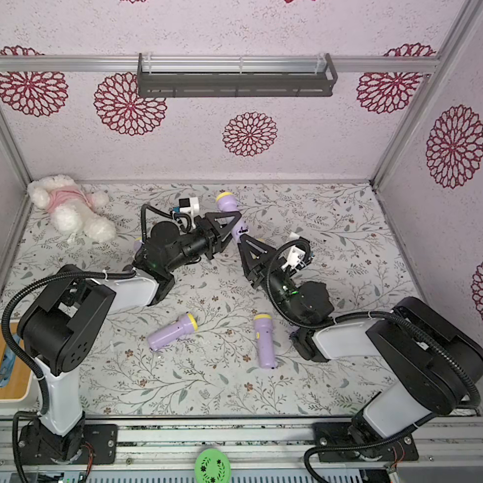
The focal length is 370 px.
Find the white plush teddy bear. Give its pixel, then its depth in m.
(72, 210), 0.932 m
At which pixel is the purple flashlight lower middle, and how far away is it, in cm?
(263, 323), 88.9 cm
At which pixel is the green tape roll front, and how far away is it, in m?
(211, 465), 0.692 m
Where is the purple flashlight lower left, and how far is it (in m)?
(187, 323), 0.886 m
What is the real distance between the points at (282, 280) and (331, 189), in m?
0.605
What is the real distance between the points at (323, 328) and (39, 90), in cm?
92.2
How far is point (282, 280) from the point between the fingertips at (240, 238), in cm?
12.7
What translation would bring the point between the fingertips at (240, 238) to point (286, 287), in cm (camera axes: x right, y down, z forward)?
8.1, 9.4, -6.5
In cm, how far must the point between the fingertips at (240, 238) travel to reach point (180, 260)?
14.1
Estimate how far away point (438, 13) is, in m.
0.869
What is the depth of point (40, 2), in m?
0.843
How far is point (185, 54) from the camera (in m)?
0.943
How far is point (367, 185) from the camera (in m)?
1.242
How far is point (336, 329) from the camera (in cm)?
63.3
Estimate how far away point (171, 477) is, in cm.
72.1
